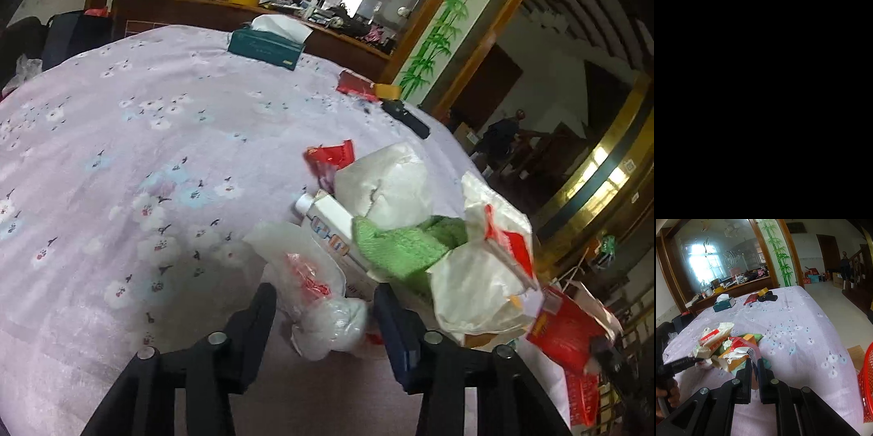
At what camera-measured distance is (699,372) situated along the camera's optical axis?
0.246 meters

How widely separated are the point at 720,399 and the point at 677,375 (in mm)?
372

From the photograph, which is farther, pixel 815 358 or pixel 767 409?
pixel 815 358

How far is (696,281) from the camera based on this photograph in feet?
3.754

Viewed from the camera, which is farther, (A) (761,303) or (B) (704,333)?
(A) (761,303)

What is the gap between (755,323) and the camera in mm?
396

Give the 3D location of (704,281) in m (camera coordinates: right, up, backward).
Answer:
(-0.782, 0.645, -1.113)

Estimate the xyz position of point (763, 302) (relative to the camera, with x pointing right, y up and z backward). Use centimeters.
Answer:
(-0.5, 14.2, -57.0)

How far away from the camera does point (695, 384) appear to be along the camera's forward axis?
207 mm

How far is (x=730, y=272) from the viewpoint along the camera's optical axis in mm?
1011

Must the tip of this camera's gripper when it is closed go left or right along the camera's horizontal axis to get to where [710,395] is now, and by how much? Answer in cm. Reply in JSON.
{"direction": "left", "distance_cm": 2.6}

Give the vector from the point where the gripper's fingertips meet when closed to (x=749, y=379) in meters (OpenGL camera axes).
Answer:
(0.002, 0.000, 0.045)

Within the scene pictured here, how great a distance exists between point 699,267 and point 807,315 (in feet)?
4.692

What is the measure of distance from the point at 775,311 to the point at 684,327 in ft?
4.256

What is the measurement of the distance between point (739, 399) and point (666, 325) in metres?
1.645

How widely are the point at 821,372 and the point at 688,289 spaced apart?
1.729m

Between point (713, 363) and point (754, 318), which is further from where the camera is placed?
point (754, 318)

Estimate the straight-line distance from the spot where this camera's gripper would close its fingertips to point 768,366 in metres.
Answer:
0.102

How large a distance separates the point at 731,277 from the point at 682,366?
3.628 feet

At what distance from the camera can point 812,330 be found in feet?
0.908

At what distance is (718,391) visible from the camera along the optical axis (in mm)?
62

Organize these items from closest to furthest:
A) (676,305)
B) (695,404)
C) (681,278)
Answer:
(695,404), (681,278), (676,305)

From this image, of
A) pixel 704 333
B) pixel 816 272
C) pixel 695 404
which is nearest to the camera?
pixel 695 404

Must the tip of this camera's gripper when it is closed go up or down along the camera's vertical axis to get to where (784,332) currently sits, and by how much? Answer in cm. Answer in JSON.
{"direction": "up", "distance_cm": 3.1}

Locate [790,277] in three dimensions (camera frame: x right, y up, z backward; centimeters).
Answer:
(28.7, 53.5, -98.6)

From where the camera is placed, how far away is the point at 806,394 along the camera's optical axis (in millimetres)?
60

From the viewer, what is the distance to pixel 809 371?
17.8 cm
